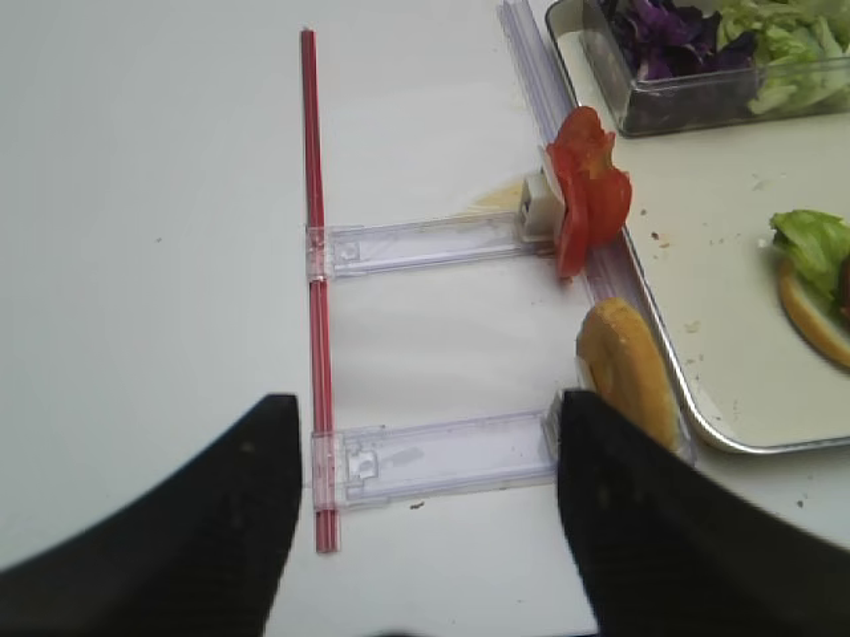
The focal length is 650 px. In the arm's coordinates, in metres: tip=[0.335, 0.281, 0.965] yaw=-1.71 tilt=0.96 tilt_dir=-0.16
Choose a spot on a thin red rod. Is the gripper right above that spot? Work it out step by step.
Thin red rod: at (315, 307)
Where the gripper would land: (418, 605)
Gap right in the image: about -0.060 m
Gap up in the image: about 0.160 m
Image right, in the arm's axes = (cos(yaw), sin(yaw)) = (cos(-1.71), sin(-1.71)) = (-0.139, -0.990)
Image up, in the arm's axes = (-sin(yaw), cos(yaw)) = (0.990, -0.139)
Move = gap right * image right + gap up * image up = -0.060 * (-0.139, -0.990) + 0.160 * (0.990, -0.139) = (0.167, 0.037) m
New position = tip + move = (0.335, 0.281) + (0.167, 0.037) = (0.502, 0.318) m
Distance to move = sqrt(0.167^2 + 0.037^2) = 0.171 m
Lined up (within 0.02 m)? 0.171 >= 0.02, so no
